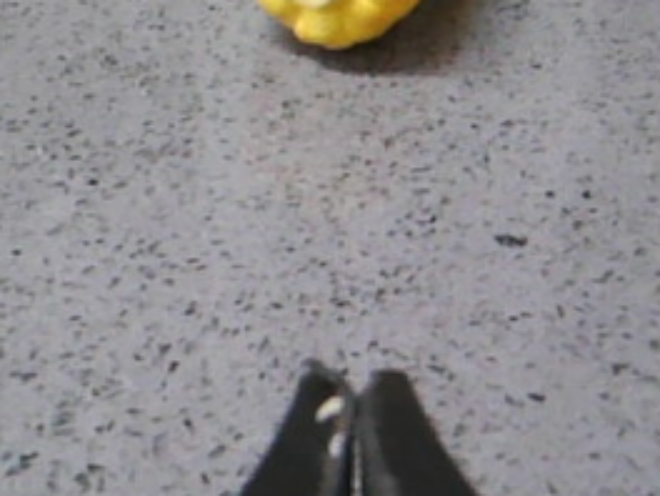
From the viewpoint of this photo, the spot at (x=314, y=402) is 110 millimeters away.
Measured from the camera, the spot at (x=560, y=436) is 165 millimeters away.
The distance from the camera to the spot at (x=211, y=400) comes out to 169 millimeters.
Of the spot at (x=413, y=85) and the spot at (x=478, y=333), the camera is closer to the spot at (x=478, y=333).
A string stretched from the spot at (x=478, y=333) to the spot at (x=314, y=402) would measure 76 millimeters.
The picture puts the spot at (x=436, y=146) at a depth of 222 millimeters.
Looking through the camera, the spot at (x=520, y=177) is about 215 millimeters away.
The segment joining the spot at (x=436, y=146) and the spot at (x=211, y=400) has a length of 82 millimeters.
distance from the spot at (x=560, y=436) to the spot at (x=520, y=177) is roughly 67 millimeters
